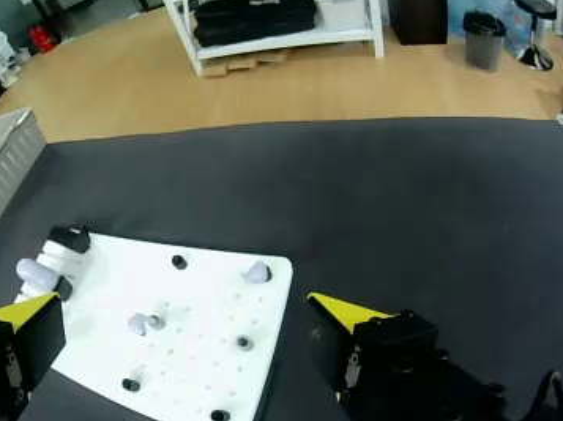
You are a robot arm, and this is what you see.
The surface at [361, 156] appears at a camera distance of 34.8cm.
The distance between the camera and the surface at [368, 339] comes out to 7.5cm.
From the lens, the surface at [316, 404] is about 21.6cm away.
